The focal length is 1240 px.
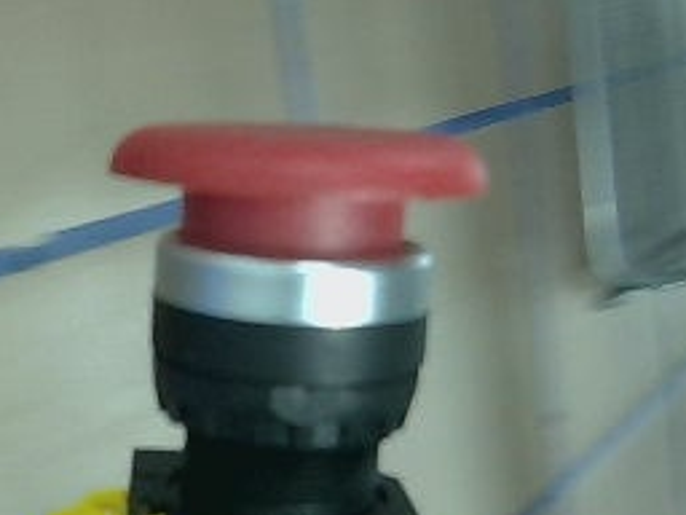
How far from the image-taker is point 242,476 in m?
0.13

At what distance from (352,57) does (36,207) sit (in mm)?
260

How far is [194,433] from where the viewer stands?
0.13 meters

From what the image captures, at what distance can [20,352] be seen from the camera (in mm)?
473

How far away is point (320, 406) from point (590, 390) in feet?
2.55

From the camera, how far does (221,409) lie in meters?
0.13

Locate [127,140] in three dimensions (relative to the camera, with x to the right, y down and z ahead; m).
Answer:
(-0.024, -0.013, 0.135)

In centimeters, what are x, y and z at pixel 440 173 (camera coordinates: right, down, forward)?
(1.0, -0.9, 13.1)

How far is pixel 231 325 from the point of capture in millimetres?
126

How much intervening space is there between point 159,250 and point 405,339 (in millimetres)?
28

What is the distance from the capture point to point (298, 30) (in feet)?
2.13

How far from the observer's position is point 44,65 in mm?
487

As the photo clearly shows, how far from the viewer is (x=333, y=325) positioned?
0.12 metres

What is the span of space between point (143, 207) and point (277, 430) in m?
0.40

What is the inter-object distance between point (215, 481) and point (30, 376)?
36.4 cm

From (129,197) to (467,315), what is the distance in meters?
0.26

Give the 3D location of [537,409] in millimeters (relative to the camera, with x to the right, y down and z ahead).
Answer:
(119, 94, 793)

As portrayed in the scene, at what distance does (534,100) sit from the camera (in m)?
0.82
